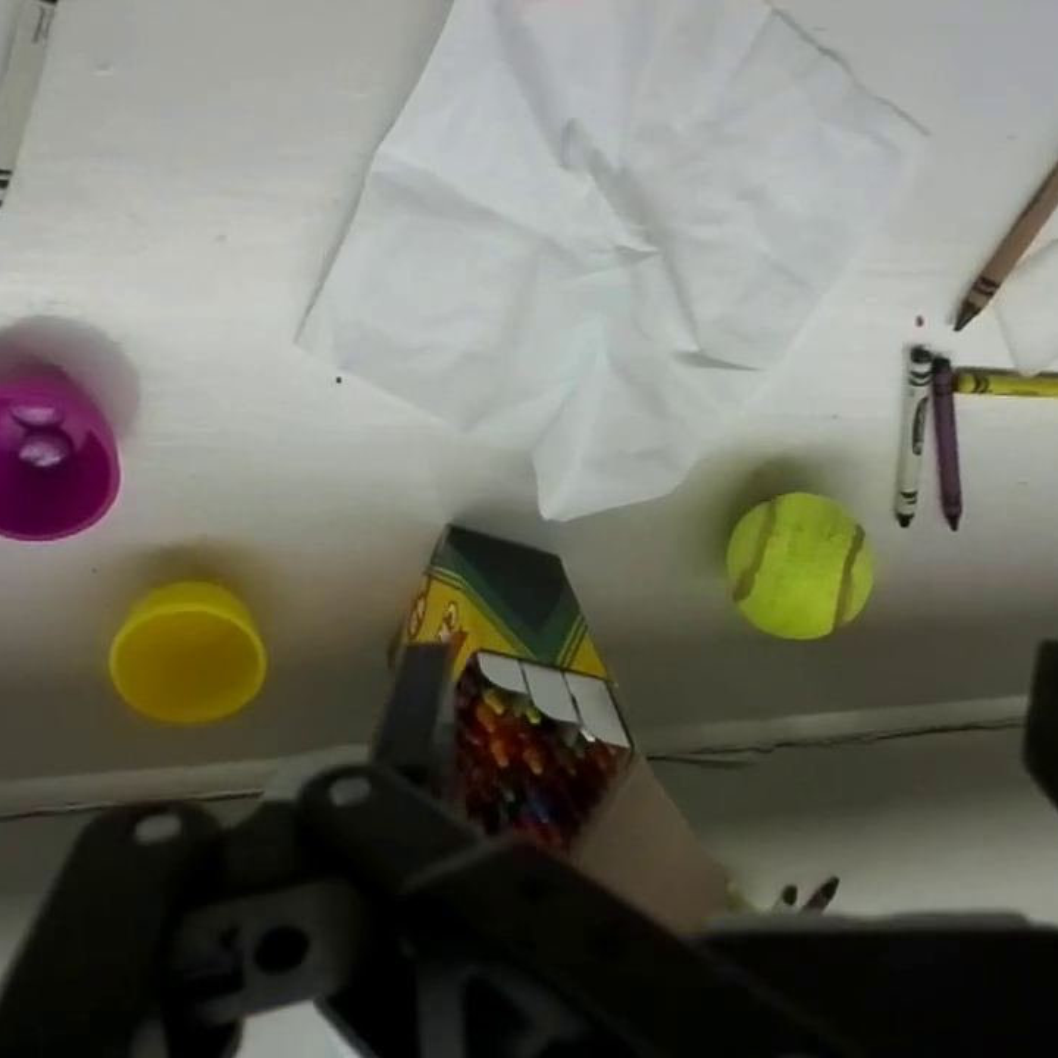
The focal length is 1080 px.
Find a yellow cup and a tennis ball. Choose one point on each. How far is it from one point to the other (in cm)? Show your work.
Yellow cup: at (187, 653), depth ≈ 42.6 cm
Tennis ball: at (801, 565), depth ≈ 43.3 cm
Offset across the image ≈ 24.7 cm
Depth offset = 43.3 − 42.6 = 0.7 cm
Distance = √(offset across the image² + depth offset²) = √(24.7² + 0.7²) = 24.7 cm
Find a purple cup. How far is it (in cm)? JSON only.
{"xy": [27, 453], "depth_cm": 38.8}
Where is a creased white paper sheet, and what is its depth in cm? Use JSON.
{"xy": [610, 265], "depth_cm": 39.3}
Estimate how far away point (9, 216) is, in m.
0.354
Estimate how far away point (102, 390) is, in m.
0.391
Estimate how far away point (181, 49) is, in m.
0.337
